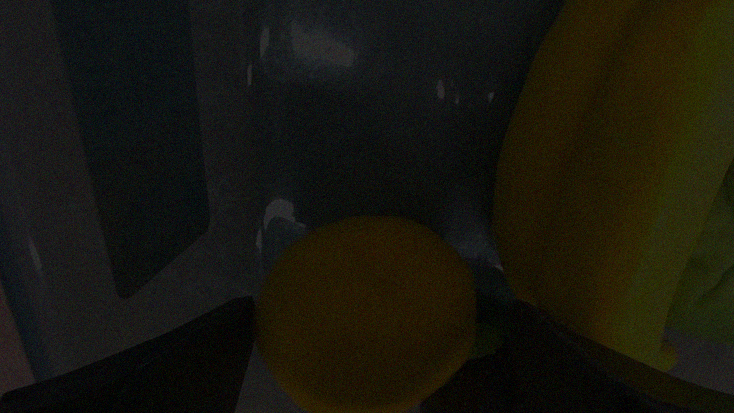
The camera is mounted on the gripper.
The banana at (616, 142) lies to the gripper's right.
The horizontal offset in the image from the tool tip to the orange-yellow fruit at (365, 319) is 4 millimetres to the left.
